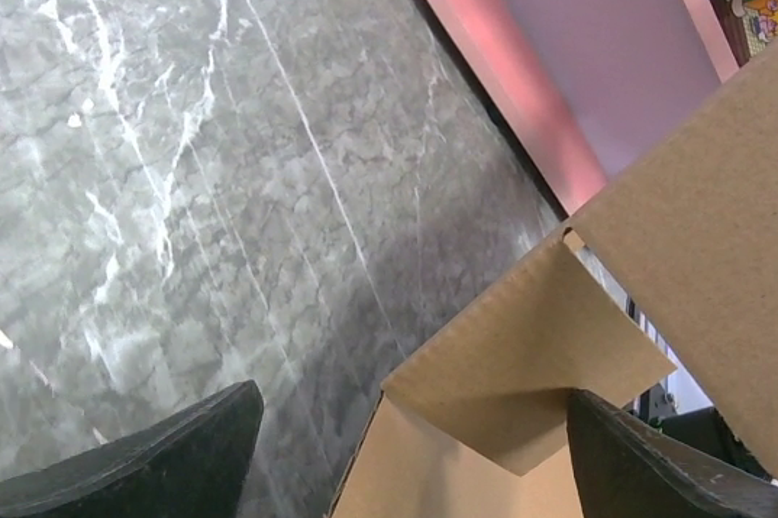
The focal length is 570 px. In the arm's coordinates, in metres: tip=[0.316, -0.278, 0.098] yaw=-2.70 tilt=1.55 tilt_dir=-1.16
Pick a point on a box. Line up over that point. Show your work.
Box: pixel (748, 235)
Going straight down, the gripper lands at: (410, 399)
Offset right in the image ≈ 0.002 m
Offset up in the image ≈ 0.004 m
Image right, in the arm's axes = (cos(yaw), sin(yaw)) = (cos(-2.70), sin(-2.70)) = (-0.904, -0.427)
Image up, in the arm's axes = (-sin(yaw), cos(yaw)) = (0.427, -0.904)
Move = offset right × image right + offset up × image up = 0.002 × (-0.904, -0.427) + 0.004 × (0.427, -0.904) = (0.000, -0.004) m
Target = tip + move = (0.316, -0.278) + (0.000, -0.004) = (0.316, -0.282) m
Distance to move = √(0.000² + (-0.004)²) = 0.004 m
Lined up before moving (within 0.02 m)? 0.004 < 0.02, so yes
